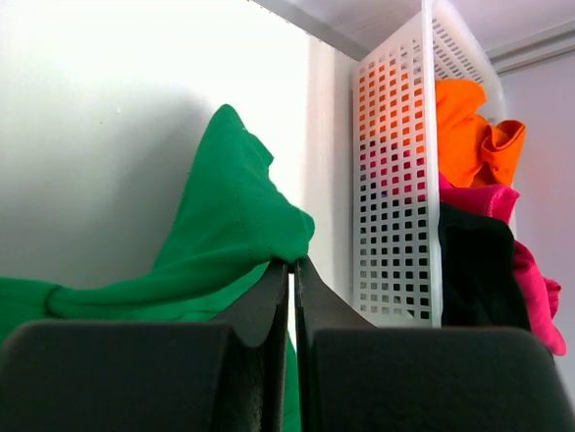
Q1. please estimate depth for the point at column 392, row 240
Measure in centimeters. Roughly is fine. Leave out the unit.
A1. 33

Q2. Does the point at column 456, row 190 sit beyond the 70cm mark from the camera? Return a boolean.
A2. False

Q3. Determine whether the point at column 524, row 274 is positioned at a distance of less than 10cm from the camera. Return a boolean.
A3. False

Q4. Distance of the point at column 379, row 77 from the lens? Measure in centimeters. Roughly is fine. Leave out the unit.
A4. 37

